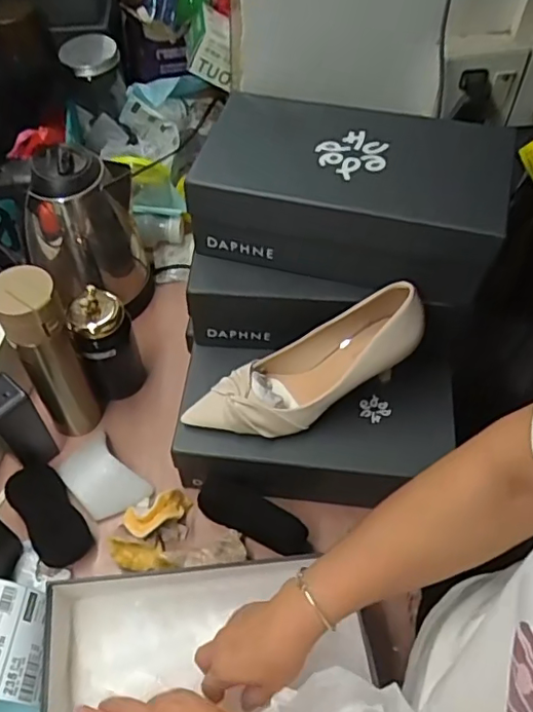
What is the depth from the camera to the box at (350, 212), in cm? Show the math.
Edge pixels: (186, 177), (508, 218)
True size parallel to the image plane ≈ 33.6 cm
Size in pixels = √((508 − 186)² + (218 − 177)²) = 325 px
Focal length ≈ 590 px
Depth = focal length × true size ÷ size in pixels = 590 × 33.6 ÷ 325 = 61.0 cm
